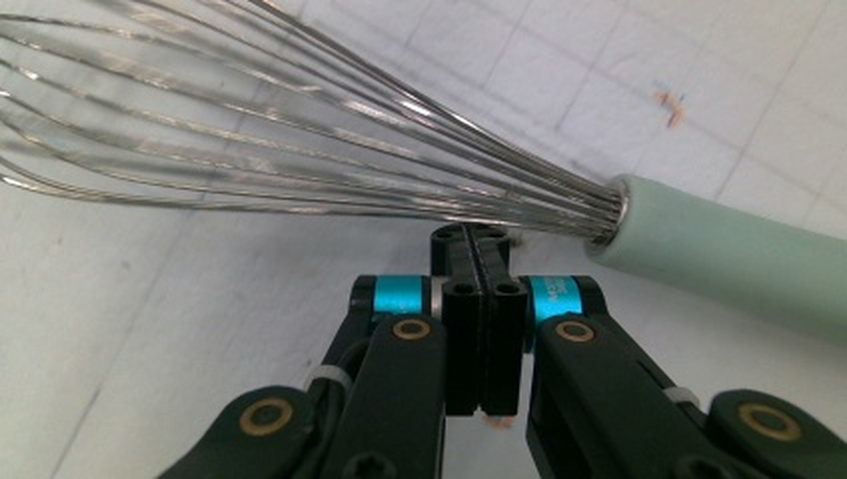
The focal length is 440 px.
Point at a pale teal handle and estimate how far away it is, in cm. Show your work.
Location: (768, 266)
Edge pixels: (718, 298), (744, 214)
Apparent span = √((744 − 718)² + (298 − 214)²) = 88 px
True span ≈ 2.3 cm
Distance from the camera = focal length × true span ÷ apparent span = 440 × 2.3 ÷ 88 = 11.5 cm
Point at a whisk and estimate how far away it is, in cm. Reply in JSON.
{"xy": [200, 106], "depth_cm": 11.9}
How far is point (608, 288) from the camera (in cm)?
11.9
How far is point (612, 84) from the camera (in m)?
0.118
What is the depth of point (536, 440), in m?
0.073
